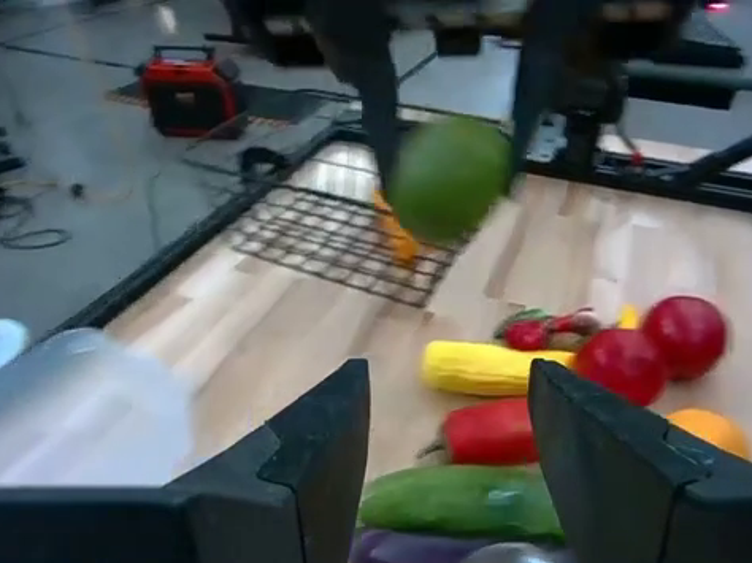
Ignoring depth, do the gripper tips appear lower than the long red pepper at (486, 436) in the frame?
No
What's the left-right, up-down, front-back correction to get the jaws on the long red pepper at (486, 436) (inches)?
Right 1.8 inches, then down 6.4 inches, then forward 8.1 inches
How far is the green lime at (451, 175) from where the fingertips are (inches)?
3.8 inches
